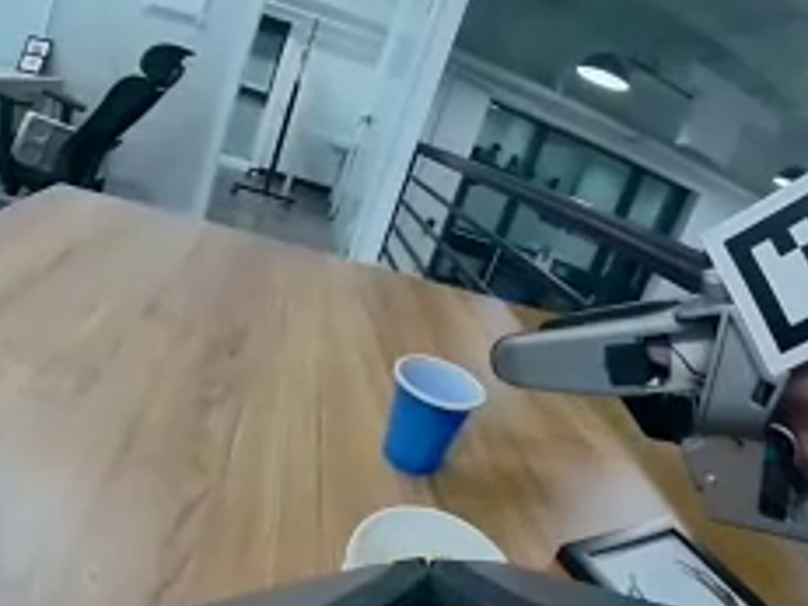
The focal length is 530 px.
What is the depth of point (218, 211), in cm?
393.3
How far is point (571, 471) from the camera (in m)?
0.504
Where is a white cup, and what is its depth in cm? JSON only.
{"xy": [404, 530], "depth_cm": 24.8}
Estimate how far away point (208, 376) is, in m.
0.445
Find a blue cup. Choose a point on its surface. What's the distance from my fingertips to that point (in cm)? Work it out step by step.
Where the fingertips would meet: at (452, 555), depth ≈ 11.0 cm
Blue cup: at (421, 436), depth ≈ 40.2 cm
Ahead = object depth - fingertip depth = 40.2 - 11.0 = 29.2 cm
Right of the fingertips ≈ -0.4 cm
Down from the fingertips ≈ 4.3 cm
Distance = √(ahead² + right² + down²) = √(29.2² + (-0.4)² + 4.3²) = 29.5 cm
